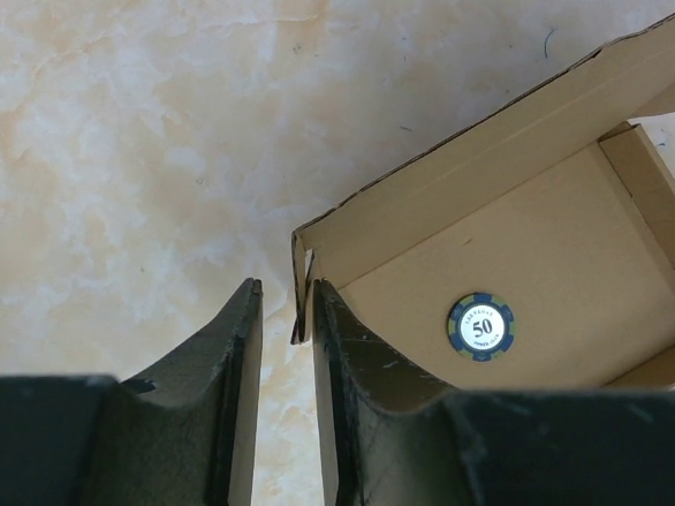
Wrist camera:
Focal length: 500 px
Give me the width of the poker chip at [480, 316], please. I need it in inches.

I'd estimate 1.6 in.

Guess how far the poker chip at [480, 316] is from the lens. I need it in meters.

Its depth is about 0.293 m.

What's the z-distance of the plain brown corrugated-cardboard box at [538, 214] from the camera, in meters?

0.299 m, roughly.

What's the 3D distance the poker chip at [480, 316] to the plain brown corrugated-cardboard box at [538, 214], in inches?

Roughly 2.8 in.

